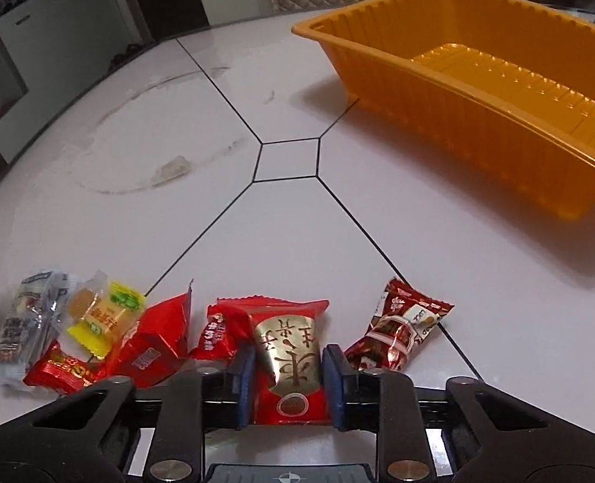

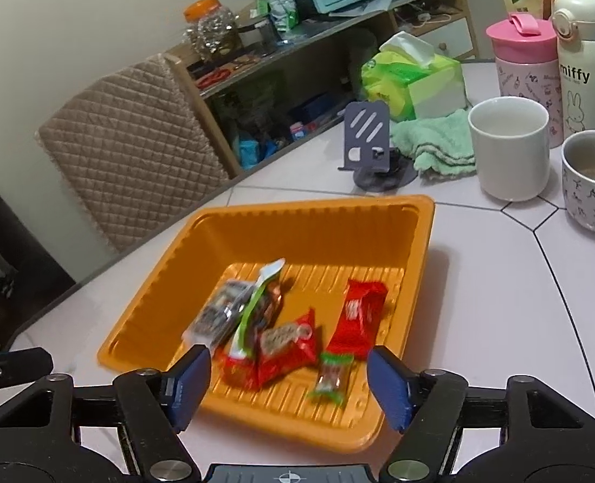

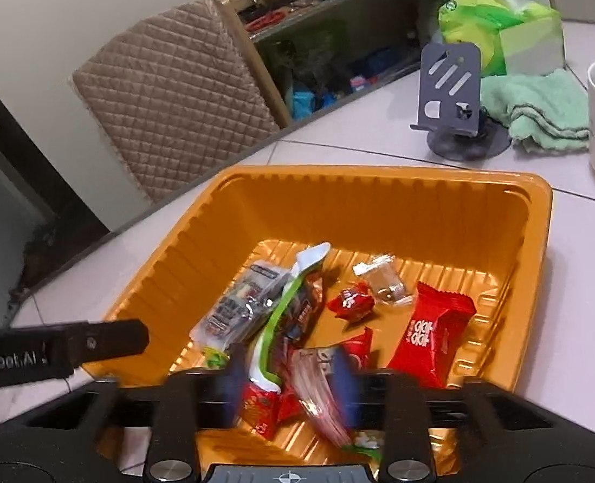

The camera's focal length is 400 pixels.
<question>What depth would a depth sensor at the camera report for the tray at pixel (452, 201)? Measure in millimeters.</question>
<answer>about 243 mm</answer>
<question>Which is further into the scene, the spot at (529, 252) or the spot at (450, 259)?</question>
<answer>the spot at (450, 259)</answer>
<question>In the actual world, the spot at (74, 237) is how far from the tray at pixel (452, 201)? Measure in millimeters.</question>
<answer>about 2834 mm</answer>
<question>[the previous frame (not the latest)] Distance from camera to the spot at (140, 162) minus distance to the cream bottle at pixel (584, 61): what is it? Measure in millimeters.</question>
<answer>about 813 mm</answer>
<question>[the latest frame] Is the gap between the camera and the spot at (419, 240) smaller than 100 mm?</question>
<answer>no</answer>
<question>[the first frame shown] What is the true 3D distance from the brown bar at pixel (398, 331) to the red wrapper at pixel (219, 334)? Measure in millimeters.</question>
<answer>about 79 mm</answer>
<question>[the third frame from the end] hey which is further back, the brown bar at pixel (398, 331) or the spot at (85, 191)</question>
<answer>the spot at (85, 191)</answer>
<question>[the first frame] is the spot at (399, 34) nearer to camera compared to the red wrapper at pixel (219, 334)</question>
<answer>no</answer>
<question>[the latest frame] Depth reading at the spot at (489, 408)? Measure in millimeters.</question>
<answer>about 74 mm</answer>
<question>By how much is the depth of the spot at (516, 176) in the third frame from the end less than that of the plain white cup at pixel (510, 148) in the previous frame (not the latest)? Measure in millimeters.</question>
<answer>105 mm</answer>
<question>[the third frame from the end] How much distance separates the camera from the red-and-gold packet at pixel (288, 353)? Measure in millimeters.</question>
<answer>about 135 mm</answer>
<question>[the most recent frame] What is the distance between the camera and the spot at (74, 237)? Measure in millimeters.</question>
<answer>about 2542 mm</answer>
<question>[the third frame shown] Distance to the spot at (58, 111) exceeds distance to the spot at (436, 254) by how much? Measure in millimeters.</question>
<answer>about 853 mm</answer>
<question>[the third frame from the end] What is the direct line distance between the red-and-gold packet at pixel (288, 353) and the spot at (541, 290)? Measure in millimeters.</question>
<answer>about 143 mm</answer>
